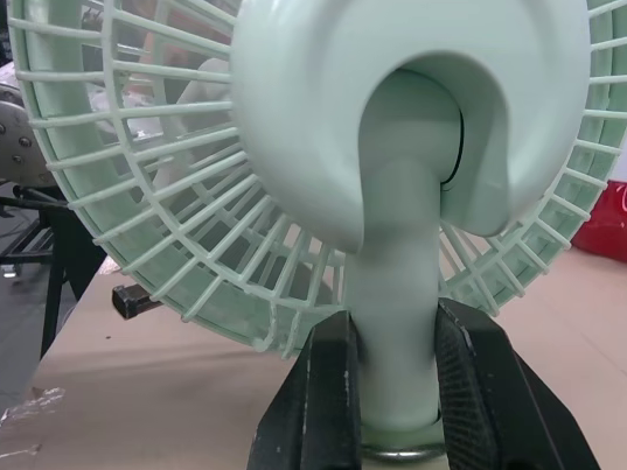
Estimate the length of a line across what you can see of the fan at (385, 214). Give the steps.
Real size ≈ 12.2 cm
Edge pixels: (78, 214), (587, 214)
Size in the image = 587 − 78 = 509 px
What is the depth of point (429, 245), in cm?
8.6
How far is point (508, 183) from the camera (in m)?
0.067
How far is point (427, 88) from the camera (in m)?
0.072
